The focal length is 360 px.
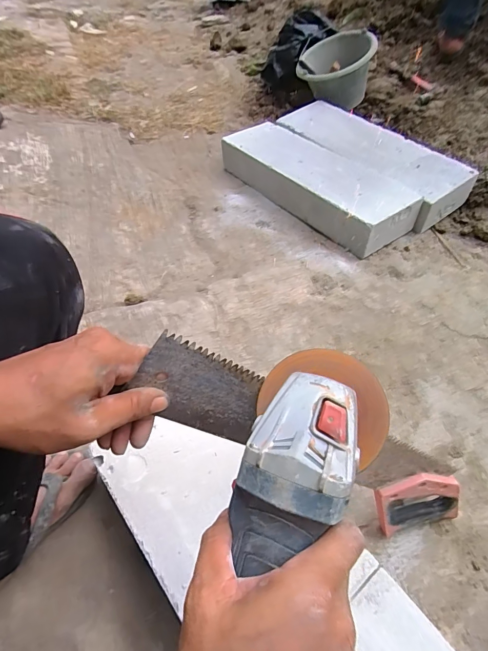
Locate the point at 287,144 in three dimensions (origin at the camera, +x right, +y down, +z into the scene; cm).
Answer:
(12.6, -52.5, 105.8)

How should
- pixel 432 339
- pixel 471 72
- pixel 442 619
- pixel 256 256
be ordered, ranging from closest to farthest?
pixel 442 619 → pixel 432 339 → pixel 256 256 → pixel 471 72

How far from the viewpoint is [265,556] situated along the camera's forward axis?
0.208 m

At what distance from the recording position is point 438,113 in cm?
108.9

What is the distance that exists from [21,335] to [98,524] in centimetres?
36.3

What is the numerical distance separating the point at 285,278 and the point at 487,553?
0.581 meters

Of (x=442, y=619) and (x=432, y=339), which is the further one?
(x=432, y=339)

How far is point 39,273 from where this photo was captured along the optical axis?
27.4cm

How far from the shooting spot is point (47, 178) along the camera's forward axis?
98.6 cm

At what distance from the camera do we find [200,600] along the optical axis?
195 mm

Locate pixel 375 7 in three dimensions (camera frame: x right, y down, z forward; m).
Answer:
(0.538, -1.296, 1.483)

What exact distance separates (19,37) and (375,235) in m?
1.939

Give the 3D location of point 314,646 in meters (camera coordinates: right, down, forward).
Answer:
(0.033, 0.151, 0.171)

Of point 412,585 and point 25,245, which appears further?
point 412,585

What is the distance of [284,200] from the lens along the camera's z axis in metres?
1.009

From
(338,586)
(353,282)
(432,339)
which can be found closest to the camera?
(338,586)

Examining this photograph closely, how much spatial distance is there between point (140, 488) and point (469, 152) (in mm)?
1146

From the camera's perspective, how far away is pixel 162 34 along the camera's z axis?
185.5 centimetres

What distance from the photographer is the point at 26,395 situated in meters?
0.218

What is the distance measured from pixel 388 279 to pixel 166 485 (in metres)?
0.636

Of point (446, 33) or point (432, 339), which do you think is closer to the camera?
point (432, 339)

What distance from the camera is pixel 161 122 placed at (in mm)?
1342

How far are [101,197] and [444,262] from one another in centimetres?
88.5
